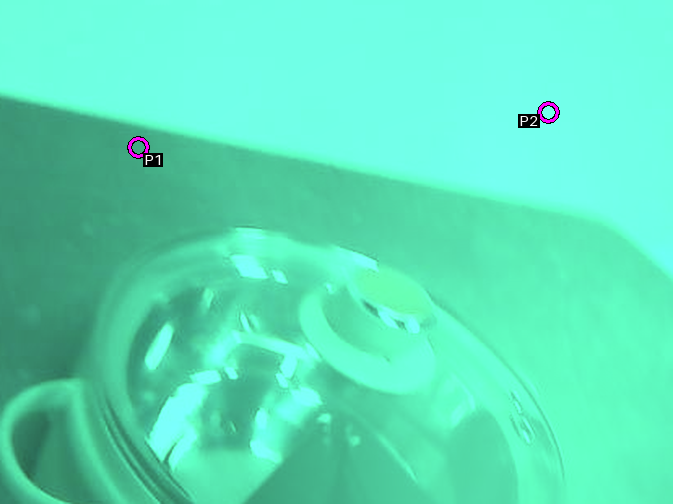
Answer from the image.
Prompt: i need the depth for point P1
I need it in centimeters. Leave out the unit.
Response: 75.9

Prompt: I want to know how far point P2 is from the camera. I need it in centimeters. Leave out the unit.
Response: 104.0

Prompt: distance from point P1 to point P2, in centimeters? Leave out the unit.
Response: 57.6

